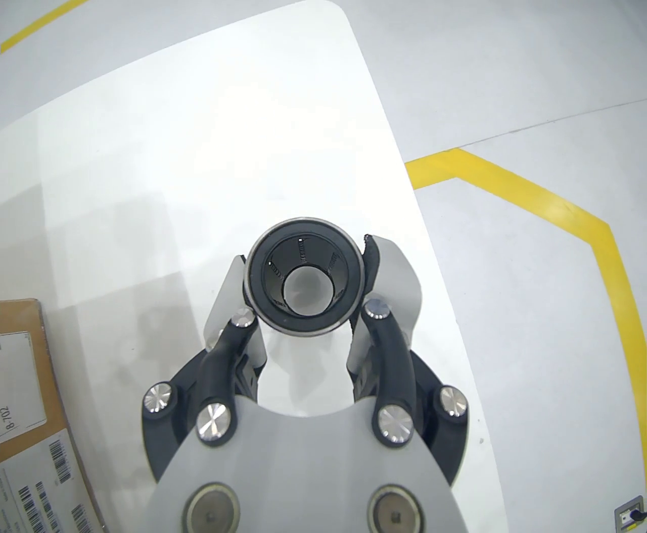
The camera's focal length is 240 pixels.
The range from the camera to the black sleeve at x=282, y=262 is 11.5 centimeters.
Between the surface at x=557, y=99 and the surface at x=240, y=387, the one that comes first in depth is the surface at x=240, y=387.
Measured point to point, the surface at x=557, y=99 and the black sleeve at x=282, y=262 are 126.9 centimeters apart.
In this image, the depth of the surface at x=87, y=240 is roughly 19.6 centimeters.
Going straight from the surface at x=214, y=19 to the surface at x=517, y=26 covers 125.5 centimeters.
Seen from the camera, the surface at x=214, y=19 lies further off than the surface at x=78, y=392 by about 74.8 centimeters.
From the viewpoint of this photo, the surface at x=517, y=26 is 85.3 centimeters away.
